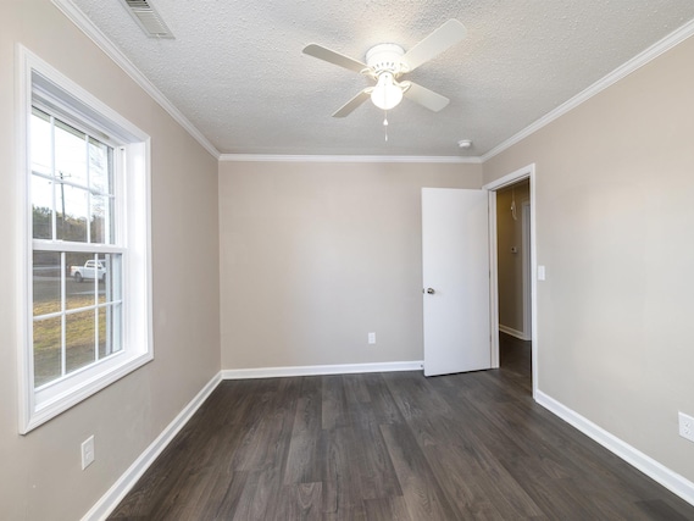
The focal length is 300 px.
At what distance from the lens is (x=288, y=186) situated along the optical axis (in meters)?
3.32

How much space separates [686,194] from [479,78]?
129 centimetres

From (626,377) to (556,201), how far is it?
1.31 metres

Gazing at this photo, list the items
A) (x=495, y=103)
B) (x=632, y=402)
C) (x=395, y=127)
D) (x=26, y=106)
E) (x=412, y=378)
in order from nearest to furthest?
(x=26, y=106)
(x=632, y=402)
(x=495, y=103)
(x=395, y=127)
(x=412, y=378)

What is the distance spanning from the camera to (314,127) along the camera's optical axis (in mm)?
2619

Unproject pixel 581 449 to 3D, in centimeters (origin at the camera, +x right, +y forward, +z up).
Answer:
(155, 193, -124)

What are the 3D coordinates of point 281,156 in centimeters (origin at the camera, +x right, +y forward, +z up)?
(-71, 329, 113)

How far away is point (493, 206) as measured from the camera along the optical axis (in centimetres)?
340

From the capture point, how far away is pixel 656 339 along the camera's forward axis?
1.65 m

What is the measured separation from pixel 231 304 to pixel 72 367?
70.7 inches

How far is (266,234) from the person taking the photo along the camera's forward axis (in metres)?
3.31

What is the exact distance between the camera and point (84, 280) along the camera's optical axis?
1.60 m

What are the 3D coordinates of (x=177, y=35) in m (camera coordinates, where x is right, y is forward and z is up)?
(-0.86, 1.54, 1.14)

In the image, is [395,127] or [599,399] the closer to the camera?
[599,399]

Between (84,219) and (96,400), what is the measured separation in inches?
36.5

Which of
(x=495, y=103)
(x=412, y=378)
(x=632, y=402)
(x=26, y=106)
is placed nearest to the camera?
(x=26, y=106)

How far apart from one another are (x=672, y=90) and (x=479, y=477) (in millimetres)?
2380

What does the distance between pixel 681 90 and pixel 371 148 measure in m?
2.22

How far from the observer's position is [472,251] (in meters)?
3.28

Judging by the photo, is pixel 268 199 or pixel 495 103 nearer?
pixel 495 103

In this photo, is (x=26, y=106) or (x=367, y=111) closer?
(x=26, y=106)

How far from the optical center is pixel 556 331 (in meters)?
2.36

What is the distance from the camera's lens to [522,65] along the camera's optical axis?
5.76ft
